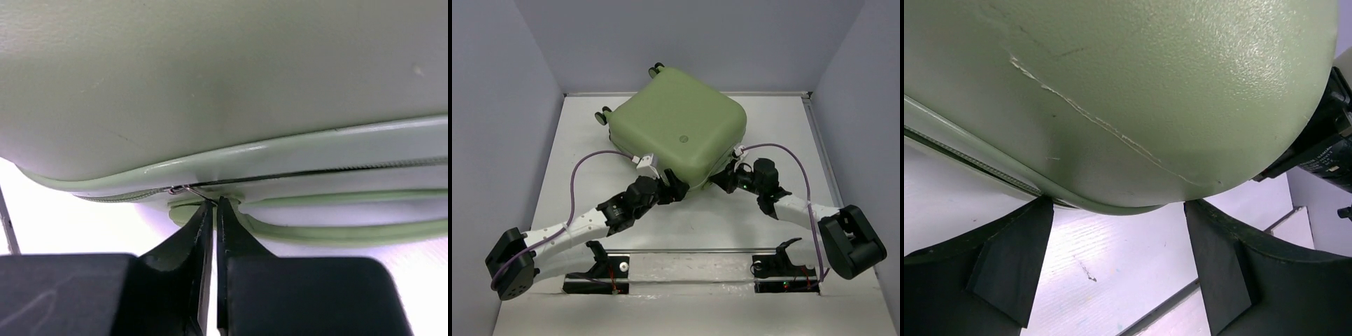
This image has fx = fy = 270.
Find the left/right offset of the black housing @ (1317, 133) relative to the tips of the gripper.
right by 0.147 meters
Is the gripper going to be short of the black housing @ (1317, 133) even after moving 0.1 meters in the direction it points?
no
